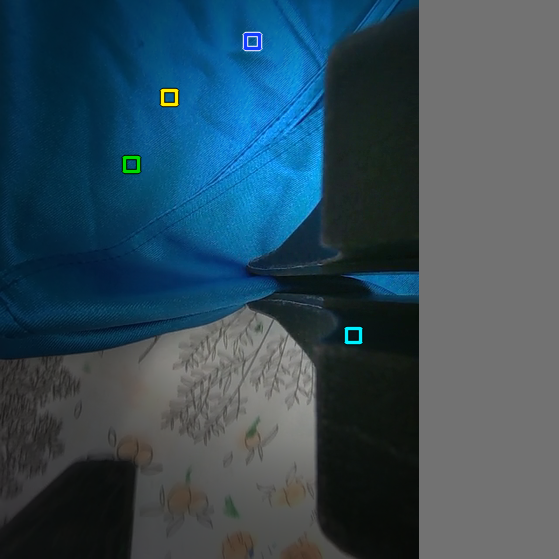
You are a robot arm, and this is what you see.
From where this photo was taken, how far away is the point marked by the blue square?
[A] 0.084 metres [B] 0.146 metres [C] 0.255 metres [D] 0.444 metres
B
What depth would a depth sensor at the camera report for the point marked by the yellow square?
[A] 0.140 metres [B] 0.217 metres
A
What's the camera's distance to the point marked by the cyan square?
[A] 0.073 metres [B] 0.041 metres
B
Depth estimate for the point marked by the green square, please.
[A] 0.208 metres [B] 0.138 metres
B
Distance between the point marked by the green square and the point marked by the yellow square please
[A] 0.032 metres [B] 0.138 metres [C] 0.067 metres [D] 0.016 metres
A
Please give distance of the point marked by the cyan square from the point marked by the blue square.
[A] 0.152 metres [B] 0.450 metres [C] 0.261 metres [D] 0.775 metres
A
